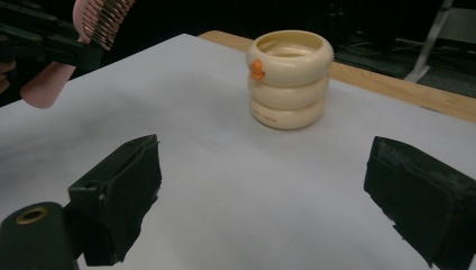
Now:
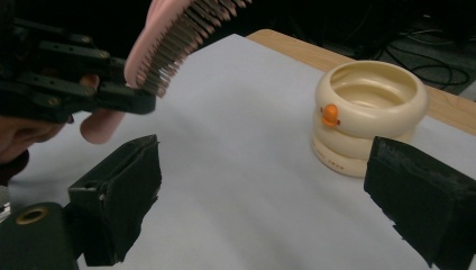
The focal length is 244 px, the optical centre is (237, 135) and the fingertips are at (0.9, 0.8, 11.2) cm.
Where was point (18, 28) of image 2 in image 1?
out of view
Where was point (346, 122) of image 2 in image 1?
[270, 72]
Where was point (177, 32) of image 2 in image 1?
out of view
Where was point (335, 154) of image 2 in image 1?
[267, 109]
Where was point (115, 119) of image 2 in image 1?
[61, 75]
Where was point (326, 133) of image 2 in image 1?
[256, 89]
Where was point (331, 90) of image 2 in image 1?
[256, 49]
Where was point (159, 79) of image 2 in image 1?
[104, 28]
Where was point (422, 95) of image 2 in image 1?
[329, 49]
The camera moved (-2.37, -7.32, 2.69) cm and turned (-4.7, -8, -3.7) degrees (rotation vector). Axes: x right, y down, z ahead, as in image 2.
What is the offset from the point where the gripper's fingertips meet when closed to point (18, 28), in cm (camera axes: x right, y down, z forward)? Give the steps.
Same point in image 1: out of view, so can't triangulate
Depth by eye ≈ 18.5 cm
Right of the camera = (x - centre x) · depth / focal length = (18 - 237) · 18.5 / 244 = -16.6 cm
Down from the camera = (y - centre y) · depth / focal length = (28 - 135) · 18.5 / 244 = -8.1 cm
From the fingertips = (right, down, depth) - fingertips = (-16.6, -8.1, 18.5) - (0.9, 0.8, 11.2) = (-17.5, -8.9, 7.3) cm
Is that point where the fingertips would close? no
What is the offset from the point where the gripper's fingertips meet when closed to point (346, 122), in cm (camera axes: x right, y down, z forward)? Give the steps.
Same point in image 1: (270, 72)
Lens distortion: small
Without the rotation = (270, 72) rotated by (4.7, 8, 3.7) degrees = (312, 51)
Shift in y = 51 - 122 = -71 px
Pixels from centre = 51 - 135 = -84 px
Depth = (focal length · move down - pixels from centre · move ahead) / shift = (244 · (-7.32) - (-84) · 2.69) / (-71) = (-1786.08 - (-225.96)) / (-71) = -1560.12 / (-71) = 22.0 cm
Right of the camera = (x - centre x) · depth / focal length = (346 - 237) · 22.0 / 244 = 9.8 cm
Down from the camera = (y - centre y) · depth / focal length = (122 - 135) · 22.0 / 244 = -1.2 cm
From the fingertips = (right, down, depth) - fingertips = (9.8, -1.2, 22.0) - (0.9, 0.8, 11.2) = (8.9, -2.0, 10.8) cm
Is that point where the fingertips would close? no
